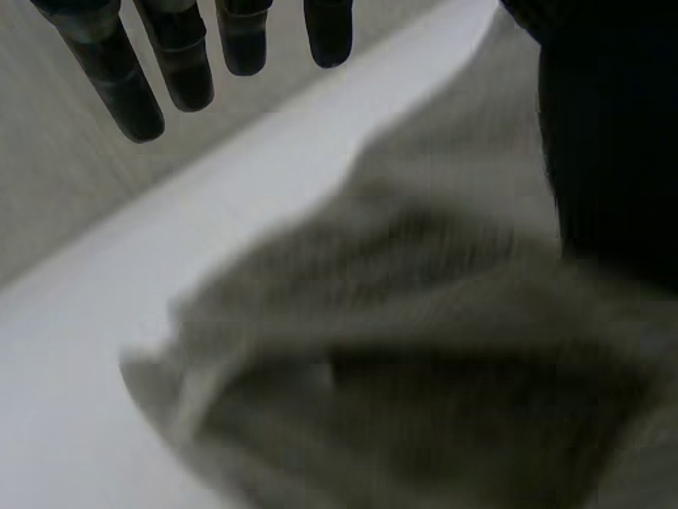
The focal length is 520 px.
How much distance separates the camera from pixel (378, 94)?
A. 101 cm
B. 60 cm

B.

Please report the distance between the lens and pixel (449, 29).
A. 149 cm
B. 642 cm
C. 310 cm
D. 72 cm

D.

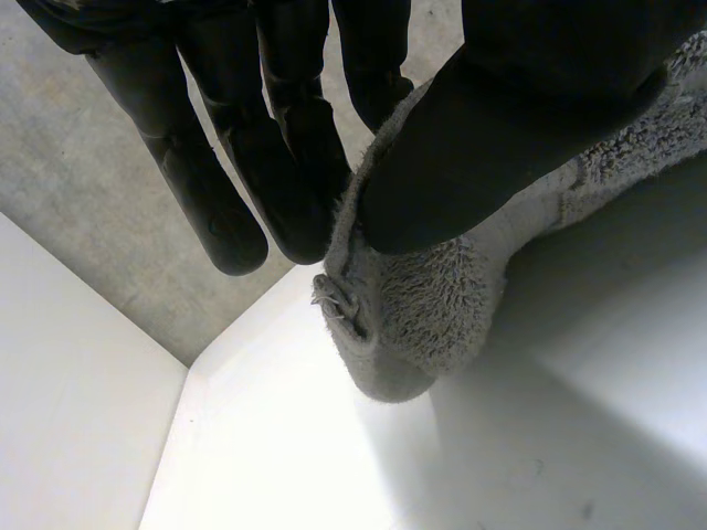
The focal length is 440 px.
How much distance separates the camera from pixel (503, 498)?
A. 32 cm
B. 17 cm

B.

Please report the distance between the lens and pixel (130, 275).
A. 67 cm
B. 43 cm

A.

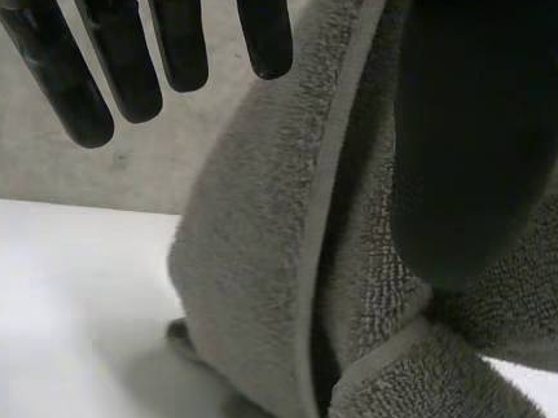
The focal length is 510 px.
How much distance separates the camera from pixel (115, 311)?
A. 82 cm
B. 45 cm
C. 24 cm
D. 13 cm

B.

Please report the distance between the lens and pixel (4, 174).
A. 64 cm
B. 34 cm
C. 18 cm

A.

